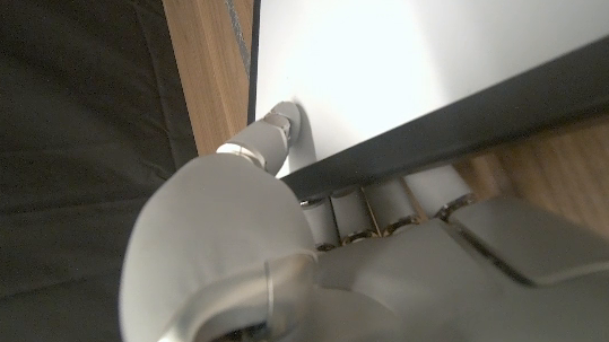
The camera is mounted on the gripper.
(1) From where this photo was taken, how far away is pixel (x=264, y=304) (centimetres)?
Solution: 4.9 centimetres, roughly.
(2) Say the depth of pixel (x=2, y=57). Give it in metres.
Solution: Pixel (x=2, y=57) sits about 0.386 metres away.
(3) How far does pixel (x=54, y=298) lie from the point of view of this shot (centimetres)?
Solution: It's 34.1 centimetres away.
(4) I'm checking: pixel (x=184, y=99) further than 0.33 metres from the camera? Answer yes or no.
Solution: Yes.
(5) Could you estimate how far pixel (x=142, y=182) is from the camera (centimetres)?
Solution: Pixel (x=142, y=182) sits about 44.8 centimetres away.
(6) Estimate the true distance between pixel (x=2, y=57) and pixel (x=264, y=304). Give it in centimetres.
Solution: roughly 60.3 centimetres
